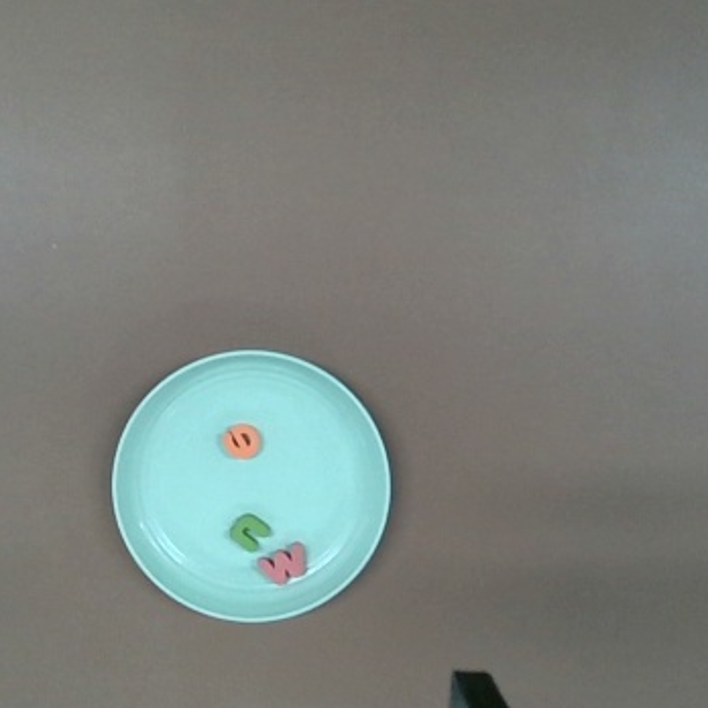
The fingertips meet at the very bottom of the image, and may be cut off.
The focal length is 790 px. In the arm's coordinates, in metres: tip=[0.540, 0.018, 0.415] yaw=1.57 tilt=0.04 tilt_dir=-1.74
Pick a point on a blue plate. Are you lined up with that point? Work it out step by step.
Blue plate: at (316, 485)
Spot straight below the gripper: (280, 422)
Offset right in the image ≈ 0.026 m
Offset up in the image ≈ -0.047 m
Image right, in the arm's axes = (cos(yaw), sin(yaw)) = (cos(1.57), sin(1.57)) = (0.001, 1.000)
Image up, in the arm's axes = (-sin(yaw), cos(yaw)) = (-1.000, 0.001)
Move = offset right × image right + offset up × image up = 0.026 × (0.001, 1.000) + (-0.047) × (-1.000, 0.001) = (0.047, 0.026) m
Target = tip + move = (0.540, 0.018) + (0.047, 0.026) = (0.587, 0.044) m
Length of the move = √(0.047² + 0.026²) = 0.054 m
Lined up (within 0.02 m)? 0.054 ≥ 0.02, so no
